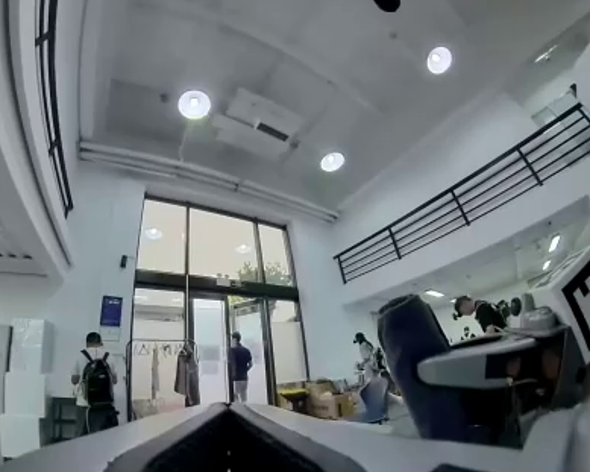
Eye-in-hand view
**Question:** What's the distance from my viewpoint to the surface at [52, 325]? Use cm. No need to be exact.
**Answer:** 162

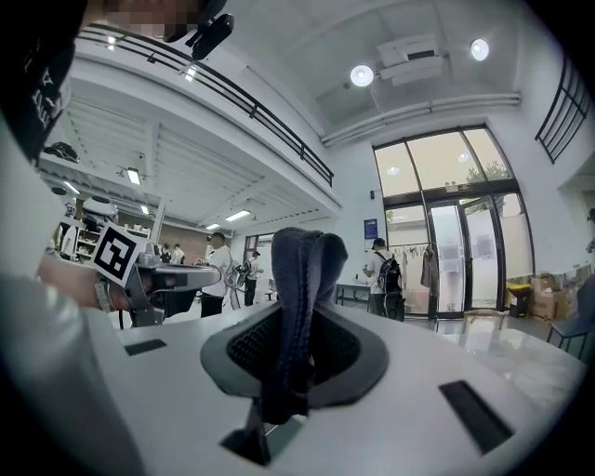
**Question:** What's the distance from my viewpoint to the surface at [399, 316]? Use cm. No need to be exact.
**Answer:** 138

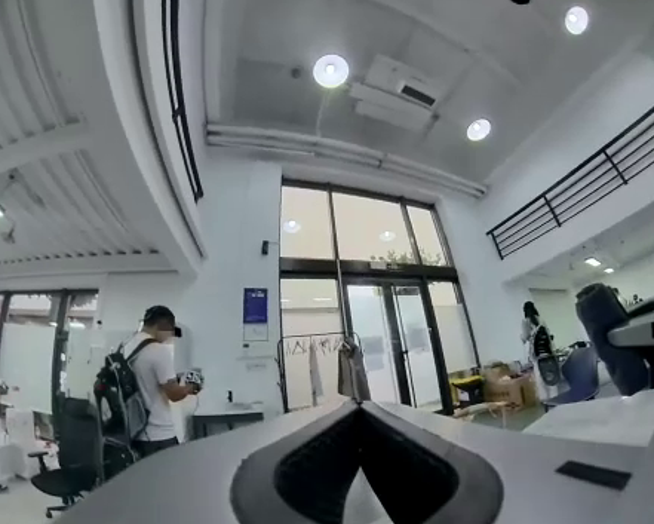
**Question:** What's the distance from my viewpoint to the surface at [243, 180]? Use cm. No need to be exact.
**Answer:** 344

